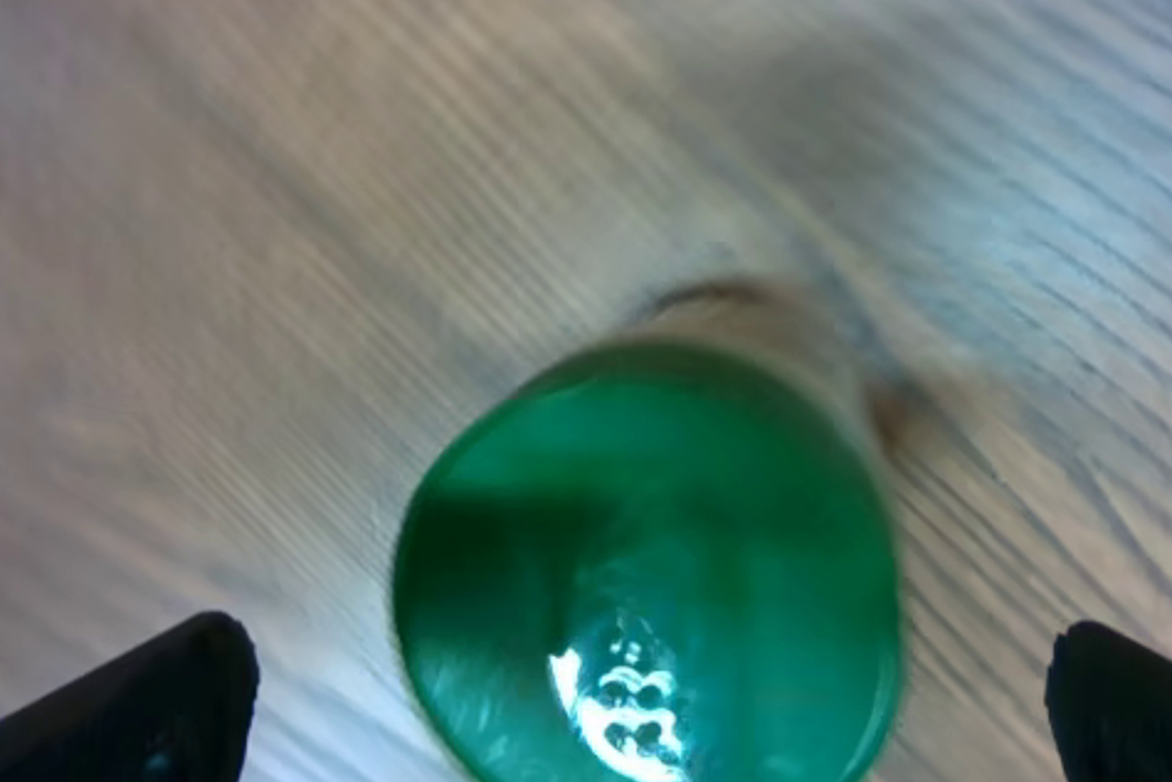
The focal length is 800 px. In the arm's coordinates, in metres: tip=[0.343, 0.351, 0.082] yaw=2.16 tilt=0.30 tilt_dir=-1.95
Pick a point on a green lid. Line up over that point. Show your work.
Green lid: pixel (645, 615)
Going straight down, the gripper lands at: (667, 660)
Gap right in the image ≈ -0.002 m
Gap up in the image ≈ 0.008 m
Image right, in the arm's axes = (cos(yaw), sin(yaw)) = (cos(2.16), sin(2.16)) = (-0.556, 0.831)
Image up, in the arm's axes = (-sin(yaw), cos(yaw)) = (-0.831, -0.556)
Move = gap right × image right + gap up × image up = -0.002 × (-0.556, 0.831) + 0.008 × (-0.831, -0.556) = (-0.006, -0.006) m
New position = tip + move = (0.343, 0.351) + (-0.006, -0.006) = (0.337, 0.345) m
Length of the move = √((-0.006)² + (-0.006)²) = 0.008 m
Lined up before moving (within 0.02 m)? 0.008 < 0.02, so yes
